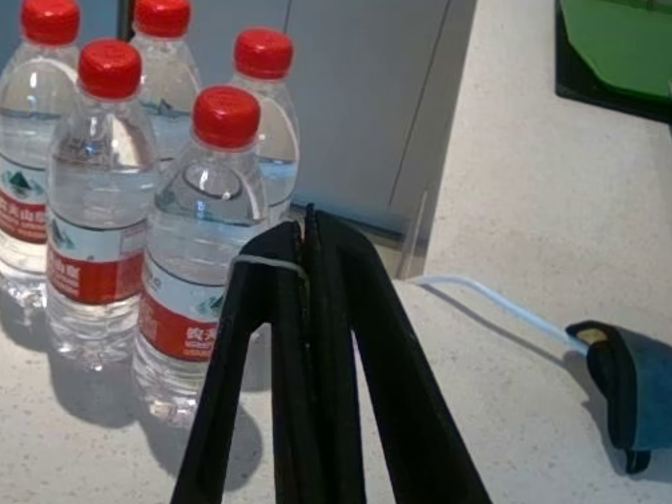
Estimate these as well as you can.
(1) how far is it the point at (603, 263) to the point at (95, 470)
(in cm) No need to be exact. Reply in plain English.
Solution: It's about 43 centimetres.
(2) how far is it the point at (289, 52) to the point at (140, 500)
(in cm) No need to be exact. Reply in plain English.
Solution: It's about 26 centimetres.
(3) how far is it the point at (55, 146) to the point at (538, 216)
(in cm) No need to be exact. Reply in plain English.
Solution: It's about 43 centimetres.
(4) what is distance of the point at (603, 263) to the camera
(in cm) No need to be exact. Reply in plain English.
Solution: It's 70 centimetres away.
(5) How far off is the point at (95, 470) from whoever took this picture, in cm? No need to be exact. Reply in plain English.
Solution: About 46 centimetres.
